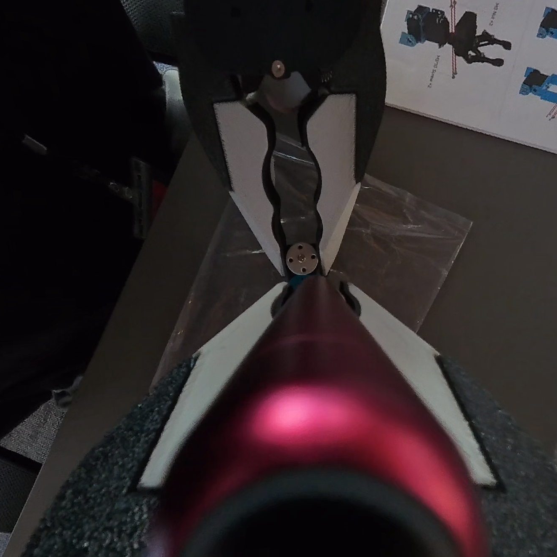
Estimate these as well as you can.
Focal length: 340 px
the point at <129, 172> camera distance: 338mm
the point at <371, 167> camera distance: 262mm
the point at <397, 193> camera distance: 258mm
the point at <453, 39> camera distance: 255mm
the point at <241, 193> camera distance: 198mm
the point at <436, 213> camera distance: 254mm
